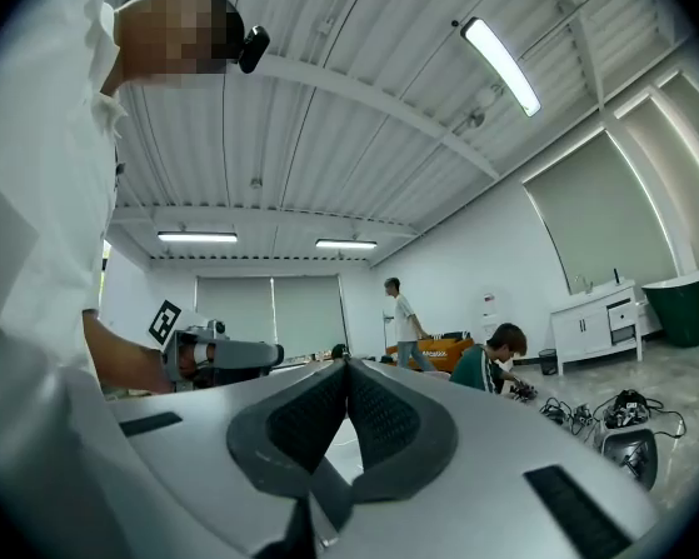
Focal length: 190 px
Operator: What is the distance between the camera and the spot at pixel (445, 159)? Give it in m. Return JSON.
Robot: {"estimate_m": 2.082}
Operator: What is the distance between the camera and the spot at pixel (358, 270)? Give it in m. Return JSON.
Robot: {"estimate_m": 5.405}
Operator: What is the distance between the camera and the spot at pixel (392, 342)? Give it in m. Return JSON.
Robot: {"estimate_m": 4.873}
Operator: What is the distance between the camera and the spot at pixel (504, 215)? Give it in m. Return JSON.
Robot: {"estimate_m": 2.404}
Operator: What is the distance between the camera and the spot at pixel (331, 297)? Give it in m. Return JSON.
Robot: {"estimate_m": 5.016}
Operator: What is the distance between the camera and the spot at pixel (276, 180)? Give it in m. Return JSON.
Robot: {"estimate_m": 2.073}
